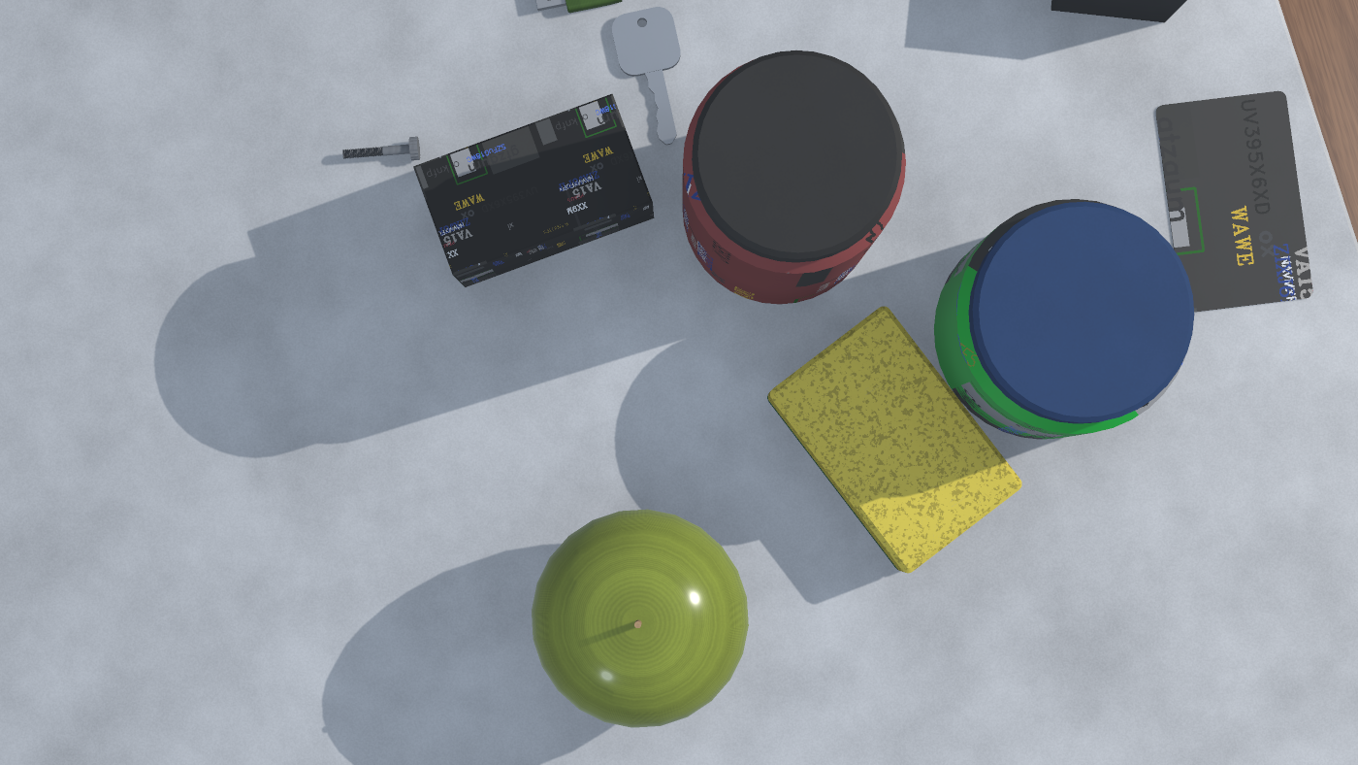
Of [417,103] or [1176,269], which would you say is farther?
[417,103]

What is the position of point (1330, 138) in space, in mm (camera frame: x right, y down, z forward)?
(505, -189, 1685)

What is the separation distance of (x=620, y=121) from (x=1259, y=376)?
281mm

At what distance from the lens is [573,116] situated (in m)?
0.842

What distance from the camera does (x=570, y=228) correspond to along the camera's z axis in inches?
33.06

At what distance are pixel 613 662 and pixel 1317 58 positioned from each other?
1.084 m

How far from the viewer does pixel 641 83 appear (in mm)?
894

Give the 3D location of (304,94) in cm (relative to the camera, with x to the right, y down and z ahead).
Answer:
(-15.4, -11.8, 89.3)

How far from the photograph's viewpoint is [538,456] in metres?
0.885

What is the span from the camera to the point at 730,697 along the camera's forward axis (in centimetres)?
88.0

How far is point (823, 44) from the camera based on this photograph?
89.4 cm

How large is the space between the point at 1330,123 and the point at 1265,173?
33.31 inches

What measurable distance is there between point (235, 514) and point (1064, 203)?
0.354 m

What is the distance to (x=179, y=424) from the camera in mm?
886

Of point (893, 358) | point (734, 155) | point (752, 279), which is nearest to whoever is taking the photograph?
point (734, 155)

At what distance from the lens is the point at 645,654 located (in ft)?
2.642

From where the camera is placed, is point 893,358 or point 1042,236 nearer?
point 1042,236
